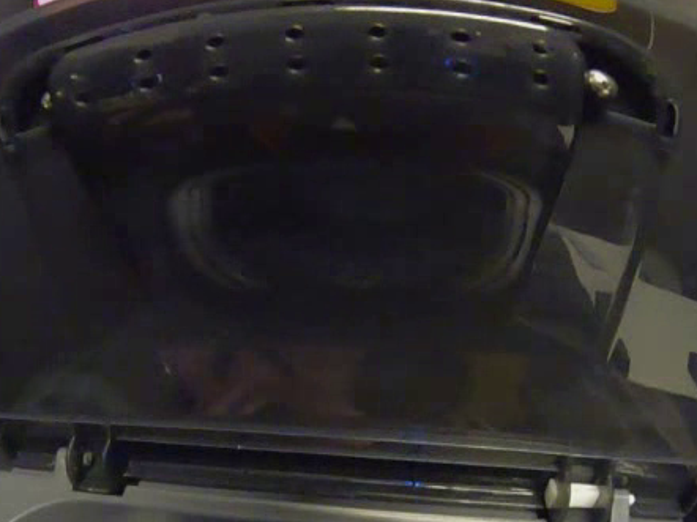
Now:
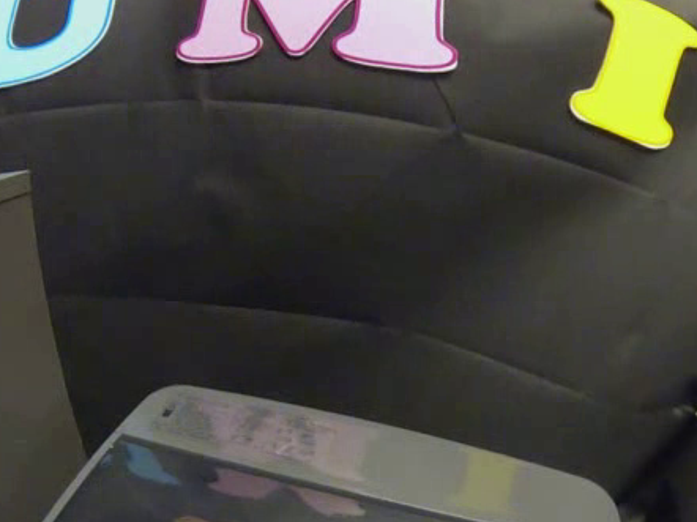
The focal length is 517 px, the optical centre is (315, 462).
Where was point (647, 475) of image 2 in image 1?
hidden
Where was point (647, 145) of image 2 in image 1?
[591, 9]
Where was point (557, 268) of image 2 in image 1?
hidden
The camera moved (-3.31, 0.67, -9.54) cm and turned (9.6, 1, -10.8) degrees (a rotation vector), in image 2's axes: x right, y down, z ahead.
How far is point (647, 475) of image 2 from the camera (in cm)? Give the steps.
In image 1: hidden, so can't triangulate
Depth ≈ 85.5 cm
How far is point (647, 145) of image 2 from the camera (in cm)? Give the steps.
In image 1: (591, 9)
Lens distortion: too large to triangulate
Depth ≈ 44.0 cm
